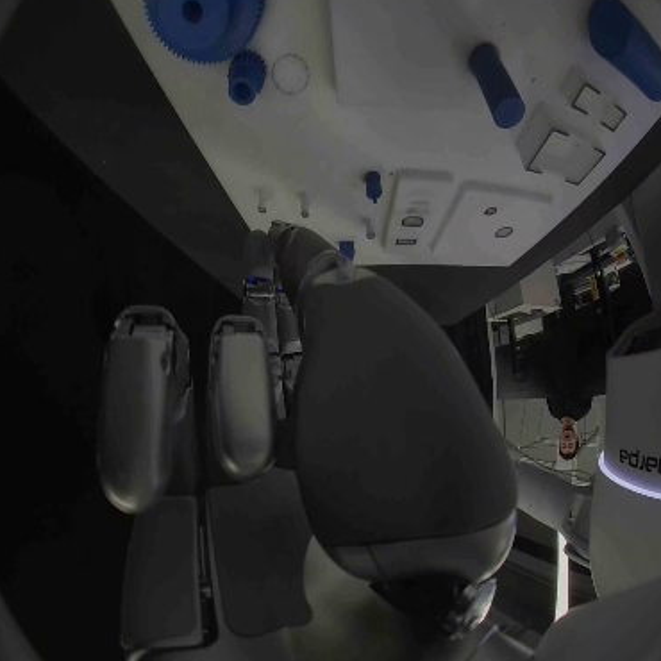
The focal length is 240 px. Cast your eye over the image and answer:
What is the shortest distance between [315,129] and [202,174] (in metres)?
0.11

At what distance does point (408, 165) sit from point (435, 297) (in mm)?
335

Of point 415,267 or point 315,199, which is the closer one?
point 315,199

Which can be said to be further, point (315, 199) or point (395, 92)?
point (315, 199)

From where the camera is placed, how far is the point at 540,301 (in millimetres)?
1040

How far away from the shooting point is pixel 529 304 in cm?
106.6

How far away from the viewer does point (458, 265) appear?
33.5cm

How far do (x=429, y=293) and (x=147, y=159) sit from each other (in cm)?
46.6

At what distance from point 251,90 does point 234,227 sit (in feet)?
0.58

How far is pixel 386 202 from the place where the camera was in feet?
0.71

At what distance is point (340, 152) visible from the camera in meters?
0.17

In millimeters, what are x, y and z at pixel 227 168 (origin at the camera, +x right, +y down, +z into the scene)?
(-87, -109, 176)

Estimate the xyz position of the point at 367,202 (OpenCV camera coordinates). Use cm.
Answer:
(3.6, -9.9, 22.1)

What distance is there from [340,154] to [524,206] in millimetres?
189

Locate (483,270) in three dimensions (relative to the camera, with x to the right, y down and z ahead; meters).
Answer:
(0.251, -0.076, 0.346)

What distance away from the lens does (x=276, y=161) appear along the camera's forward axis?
17.4cm

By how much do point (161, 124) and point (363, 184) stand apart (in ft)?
0.57

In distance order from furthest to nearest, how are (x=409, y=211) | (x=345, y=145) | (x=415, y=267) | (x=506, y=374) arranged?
(x=506, y=374), (x=415, y=267), (x=409, y=211), (x=345, y=145)

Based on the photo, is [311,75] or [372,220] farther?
[372,220]

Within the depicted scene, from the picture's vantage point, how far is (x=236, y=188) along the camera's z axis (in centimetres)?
19.9

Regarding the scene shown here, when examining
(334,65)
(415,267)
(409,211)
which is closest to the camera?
(334,65)

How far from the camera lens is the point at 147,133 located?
13.0 cm

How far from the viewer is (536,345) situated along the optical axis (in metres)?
1.09
